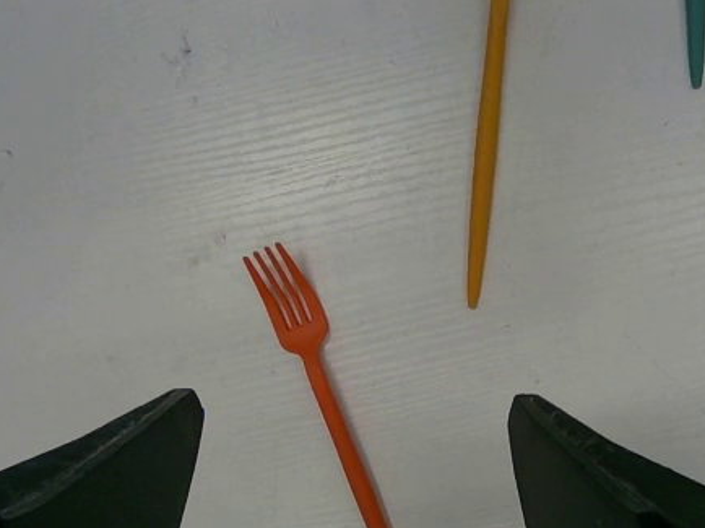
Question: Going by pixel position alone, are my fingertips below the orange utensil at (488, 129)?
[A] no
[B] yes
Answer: [B]

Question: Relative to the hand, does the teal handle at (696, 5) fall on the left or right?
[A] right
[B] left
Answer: [A]

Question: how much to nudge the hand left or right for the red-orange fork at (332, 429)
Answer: Left 0.5 inches

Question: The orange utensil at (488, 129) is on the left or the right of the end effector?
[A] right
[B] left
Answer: [A]

